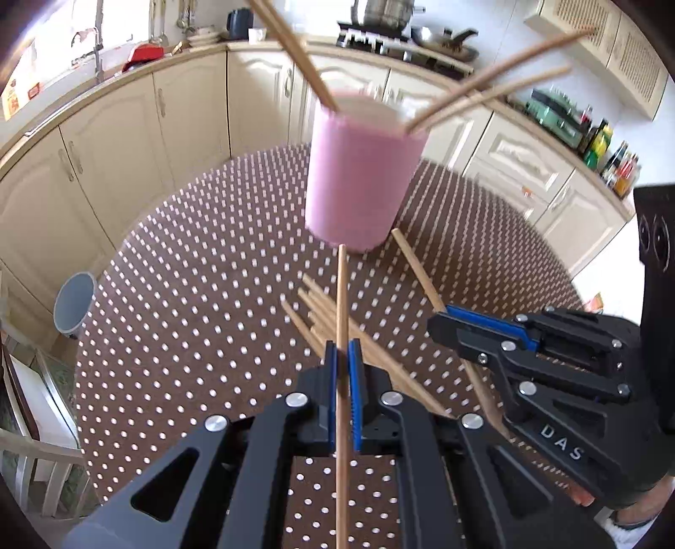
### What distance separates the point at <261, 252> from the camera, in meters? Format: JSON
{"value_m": 0.208}

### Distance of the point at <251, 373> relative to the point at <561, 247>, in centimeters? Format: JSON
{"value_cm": 140.2}

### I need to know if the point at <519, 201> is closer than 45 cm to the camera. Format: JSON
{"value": false}

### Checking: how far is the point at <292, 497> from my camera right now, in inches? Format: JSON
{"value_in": 4.5}

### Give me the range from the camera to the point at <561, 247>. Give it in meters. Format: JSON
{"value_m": 0.925}

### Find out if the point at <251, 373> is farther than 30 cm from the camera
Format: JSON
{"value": false}

